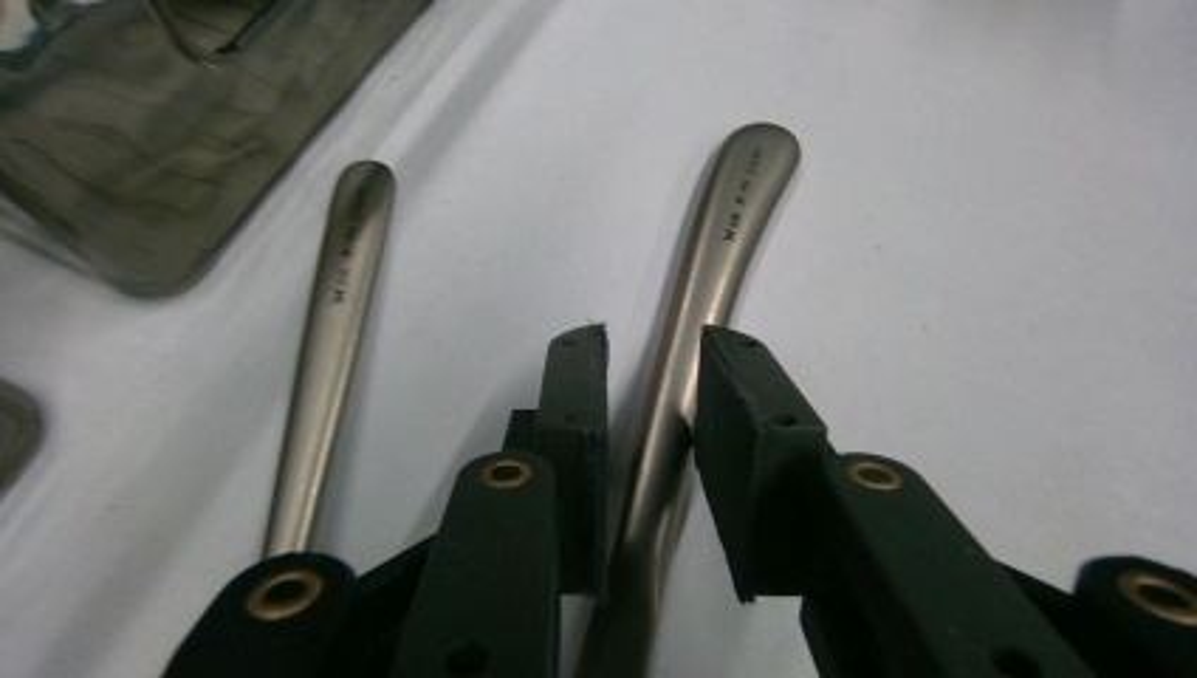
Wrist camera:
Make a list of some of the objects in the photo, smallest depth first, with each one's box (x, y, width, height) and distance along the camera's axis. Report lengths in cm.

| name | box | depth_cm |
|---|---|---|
| silver metal handle | [265, 161, 130, 396] | 13.0 |
| silver metal handle | [579, 124, 223, 554] | 14.6 |

